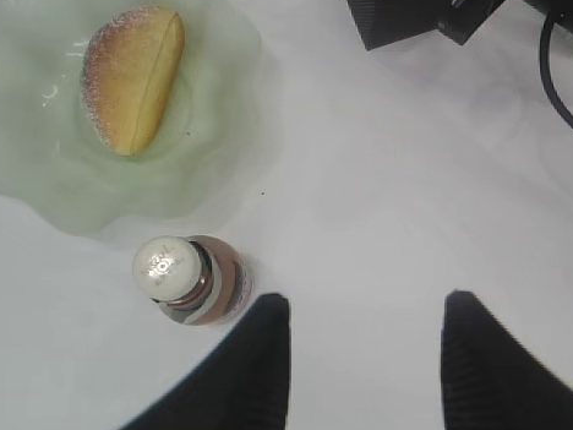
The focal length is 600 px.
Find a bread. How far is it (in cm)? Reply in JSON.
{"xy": [132, 55], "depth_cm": 43.8}
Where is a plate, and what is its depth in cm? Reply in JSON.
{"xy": [38, 153], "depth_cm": 45.4}
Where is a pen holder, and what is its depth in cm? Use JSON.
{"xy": [394, 7], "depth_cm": 45.5}
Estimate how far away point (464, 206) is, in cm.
49.1
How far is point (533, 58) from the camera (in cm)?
52.7
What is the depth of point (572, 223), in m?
0.493
